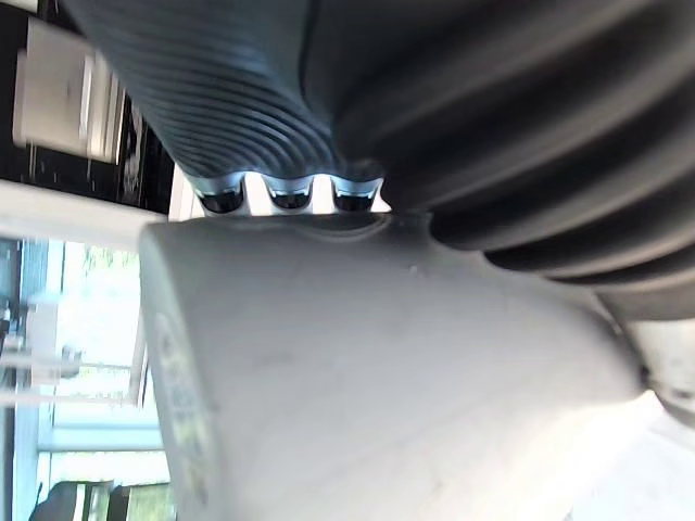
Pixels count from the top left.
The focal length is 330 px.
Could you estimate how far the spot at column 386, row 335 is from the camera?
Relative to the camera, the spot at column 386, row 335 sits at a depth of 74 mm.
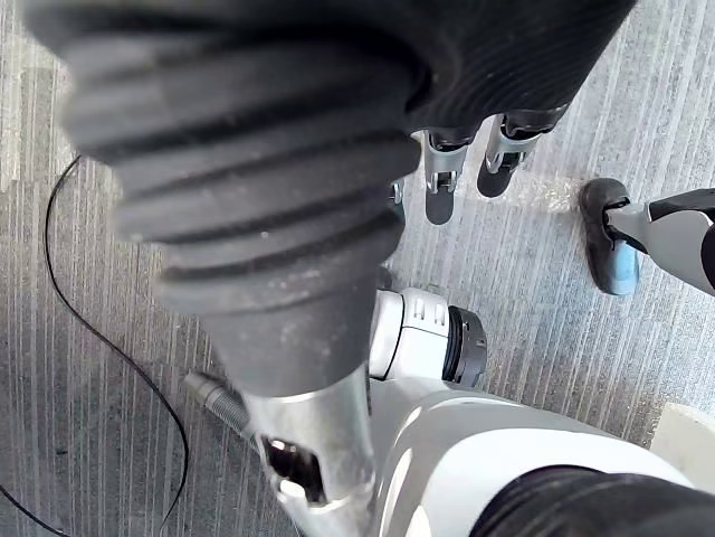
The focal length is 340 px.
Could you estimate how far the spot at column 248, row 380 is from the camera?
Relative to the camera, the spot at column 248, row 380 sits at a depth of 61 mm.
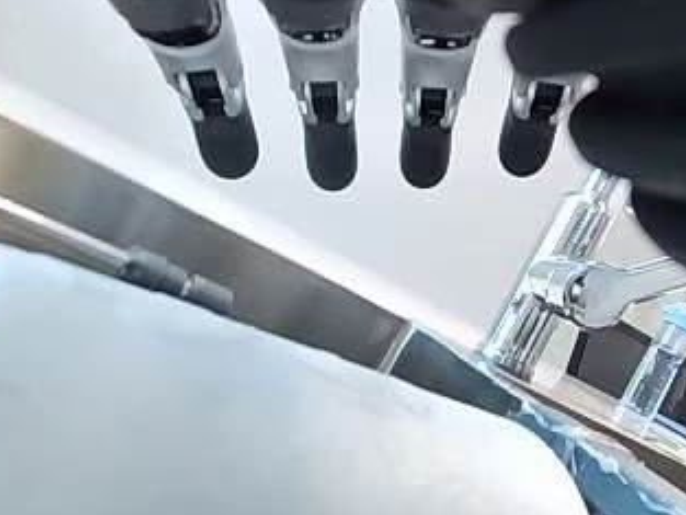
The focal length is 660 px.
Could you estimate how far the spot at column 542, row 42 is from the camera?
Relative to the camera, the spot at column 542, row 42 sits at a depth of 68 mm.
